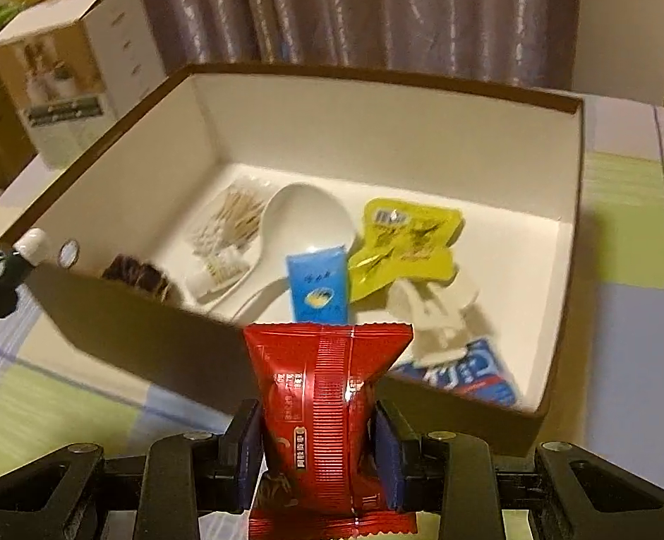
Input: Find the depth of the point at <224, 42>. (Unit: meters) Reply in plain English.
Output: Its depth is about 1.495 meters.
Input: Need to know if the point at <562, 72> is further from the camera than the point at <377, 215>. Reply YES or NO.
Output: YES
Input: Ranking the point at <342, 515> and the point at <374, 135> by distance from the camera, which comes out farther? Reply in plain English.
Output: The point at <374, 135> lies farther out.
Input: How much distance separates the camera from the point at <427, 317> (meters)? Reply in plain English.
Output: About 0.311 meters.
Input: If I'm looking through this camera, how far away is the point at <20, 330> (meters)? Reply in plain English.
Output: About 0.413 meters from the camera.
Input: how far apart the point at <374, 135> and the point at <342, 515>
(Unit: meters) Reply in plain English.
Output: It comes to 0.351 meters.
